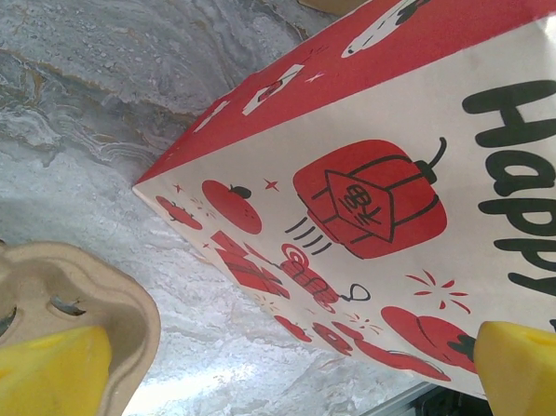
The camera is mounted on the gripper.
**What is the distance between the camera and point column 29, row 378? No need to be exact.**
7 cm, roughly.

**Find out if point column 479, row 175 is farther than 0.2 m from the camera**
no

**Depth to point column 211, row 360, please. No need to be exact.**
It's 29 cm away.

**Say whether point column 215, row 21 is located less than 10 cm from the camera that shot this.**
no

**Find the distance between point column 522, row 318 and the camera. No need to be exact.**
Around 12 cm.

